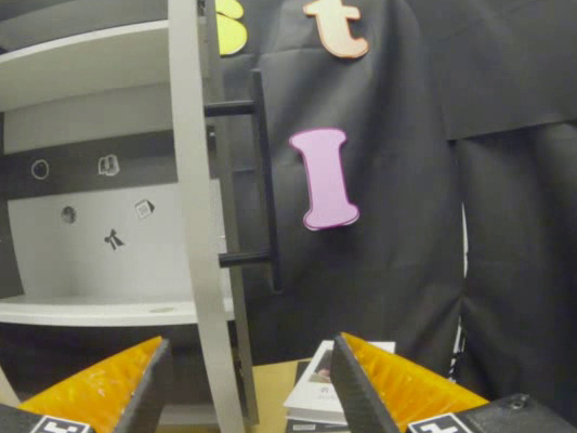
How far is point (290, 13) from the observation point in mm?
962

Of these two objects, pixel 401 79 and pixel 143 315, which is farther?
pixel 401 79

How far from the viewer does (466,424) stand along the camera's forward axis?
7.0 centimetres

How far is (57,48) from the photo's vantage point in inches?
14.49

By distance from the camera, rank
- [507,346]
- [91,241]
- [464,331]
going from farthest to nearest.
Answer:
[464,331], [507,346], [91,241]

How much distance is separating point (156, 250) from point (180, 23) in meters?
0.637

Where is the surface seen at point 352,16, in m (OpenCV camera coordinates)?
(0.241, -0.760, 0.986)

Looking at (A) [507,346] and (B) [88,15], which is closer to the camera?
(B) [88,15]

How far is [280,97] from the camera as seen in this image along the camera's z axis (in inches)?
37.42

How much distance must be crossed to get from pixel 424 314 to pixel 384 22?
3.741ft

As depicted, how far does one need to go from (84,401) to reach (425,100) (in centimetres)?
118.2

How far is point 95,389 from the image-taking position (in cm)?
9.3

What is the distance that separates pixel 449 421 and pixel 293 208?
913 millimetres

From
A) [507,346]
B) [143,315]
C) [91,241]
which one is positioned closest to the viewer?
[143,315]

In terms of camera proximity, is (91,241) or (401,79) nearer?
(91,241)

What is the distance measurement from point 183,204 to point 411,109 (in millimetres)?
1036

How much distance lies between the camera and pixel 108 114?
0.647 m

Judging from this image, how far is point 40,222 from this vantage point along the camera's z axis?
64.1 cm

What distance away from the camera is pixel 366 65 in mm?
1000

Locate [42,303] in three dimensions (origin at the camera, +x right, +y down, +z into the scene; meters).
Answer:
(-0.461, 0.195, 0.522)

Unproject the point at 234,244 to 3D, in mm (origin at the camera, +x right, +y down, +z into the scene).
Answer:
(-67, 39, 427)

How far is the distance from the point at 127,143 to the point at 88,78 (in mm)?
191

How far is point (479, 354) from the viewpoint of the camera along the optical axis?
100.0 centimetres
